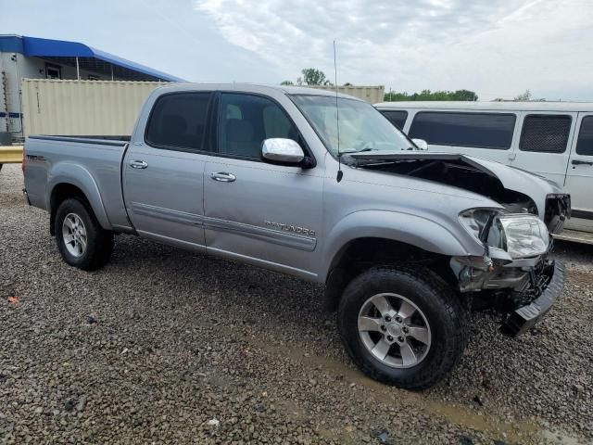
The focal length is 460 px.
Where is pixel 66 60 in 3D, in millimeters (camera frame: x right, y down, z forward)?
(-10086, -7083, 20141)

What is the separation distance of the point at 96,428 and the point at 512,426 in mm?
2370

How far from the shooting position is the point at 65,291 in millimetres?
4348

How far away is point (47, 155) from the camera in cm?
496

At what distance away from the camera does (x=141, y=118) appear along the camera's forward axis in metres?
4.38

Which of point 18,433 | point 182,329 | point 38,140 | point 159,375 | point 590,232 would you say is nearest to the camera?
point 18,433

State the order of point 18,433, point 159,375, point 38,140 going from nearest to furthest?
point 18,433 → point 159,375 → point 38,140

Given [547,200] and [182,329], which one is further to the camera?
[182,329]

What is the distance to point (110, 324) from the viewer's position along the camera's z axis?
3727 mm

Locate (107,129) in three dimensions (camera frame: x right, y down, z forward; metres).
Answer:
(-5.90, -2.90, 14.30)

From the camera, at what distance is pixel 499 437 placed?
2.61 metres

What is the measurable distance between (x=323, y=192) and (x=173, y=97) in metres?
1.96

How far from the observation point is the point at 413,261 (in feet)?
9.88

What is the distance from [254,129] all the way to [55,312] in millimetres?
2294

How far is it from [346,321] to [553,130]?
193 inches

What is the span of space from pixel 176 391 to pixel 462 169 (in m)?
2.42

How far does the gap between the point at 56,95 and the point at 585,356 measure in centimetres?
1521

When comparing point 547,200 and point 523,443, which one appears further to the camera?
point 547,200

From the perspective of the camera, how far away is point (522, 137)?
650 centimetres

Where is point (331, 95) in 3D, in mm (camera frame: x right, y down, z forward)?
(303, -1101, 4004)

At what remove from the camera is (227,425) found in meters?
2.59

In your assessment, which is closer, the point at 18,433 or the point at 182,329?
the point at 18,433

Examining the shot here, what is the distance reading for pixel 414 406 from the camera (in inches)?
111
